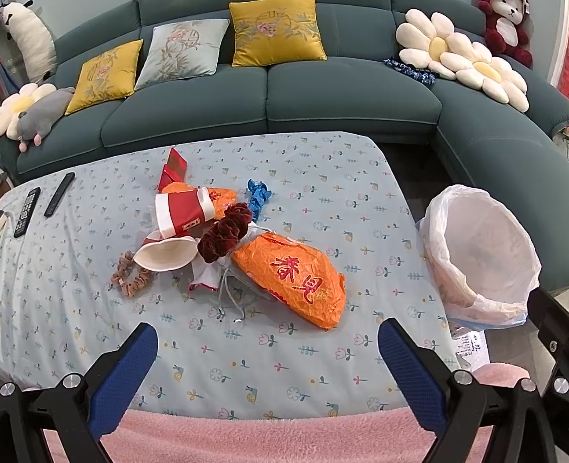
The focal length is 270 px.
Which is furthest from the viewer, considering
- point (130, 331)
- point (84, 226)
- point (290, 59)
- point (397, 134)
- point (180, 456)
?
point (290, 59)

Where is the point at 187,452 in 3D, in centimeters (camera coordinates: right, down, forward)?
(-9.6, 23.0, 19.8)

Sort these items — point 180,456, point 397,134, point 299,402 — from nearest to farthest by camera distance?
1. point 180,456
2. point 299,402
3. point 397,134

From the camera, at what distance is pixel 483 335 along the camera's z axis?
51.2 centimetres

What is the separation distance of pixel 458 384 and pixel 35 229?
78.3 cm

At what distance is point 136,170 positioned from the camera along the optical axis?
0.555 m

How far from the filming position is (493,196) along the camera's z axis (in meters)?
0.613

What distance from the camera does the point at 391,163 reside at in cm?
121.4

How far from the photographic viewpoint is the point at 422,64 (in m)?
1.063

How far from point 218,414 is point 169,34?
1.471 metres

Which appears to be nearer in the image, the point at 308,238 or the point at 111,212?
the point at 308,238

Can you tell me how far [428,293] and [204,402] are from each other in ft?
1.101

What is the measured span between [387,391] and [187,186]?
0.458m

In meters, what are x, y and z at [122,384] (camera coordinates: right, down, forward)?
(-0.055, 0.053, 0.070)

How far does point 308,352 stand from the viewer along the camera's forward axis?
30.9 centimetres

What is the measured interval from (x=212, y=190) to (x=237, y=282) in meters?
0.181

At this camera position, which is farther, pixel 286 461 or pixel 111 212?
pixel 111 212

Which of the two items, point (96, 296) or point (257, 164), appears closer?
point (96, 296)

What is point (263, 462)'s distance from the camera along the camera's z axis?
0.632 ft

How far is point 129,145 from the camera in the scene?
0.926 m

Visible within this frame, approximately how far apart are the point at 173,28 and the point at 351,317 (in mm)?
1460

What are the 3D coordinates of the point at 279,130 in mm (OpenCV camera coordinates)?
(-15, -374, 956)

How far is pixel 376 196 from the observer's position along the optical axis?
0.470 m
